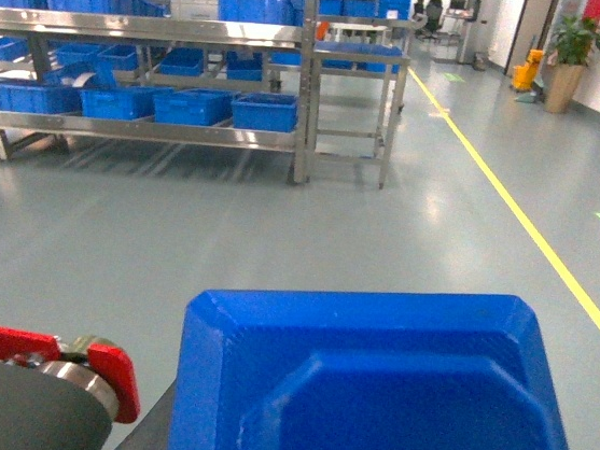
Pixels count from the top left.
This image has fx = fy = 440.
Is it more than 200 millimetres from the camera to pixel (110, 395)? Reply YES or NO. YES
what is distance of pixel (0, 9) to the camera
Report lengths in mm. 2294 millimetres, roughly.
Camera distance of pixel (393, 359), in mm? 61 millimetres from the camera.
Is pixel (404, 346) or is pixel (72, 420) the farther one from the camera? The more distant is pixel (72, 420).
Pick the farther one: pixel (51, 25) or pixel (377, 356). Pixel (51, 25) is further.
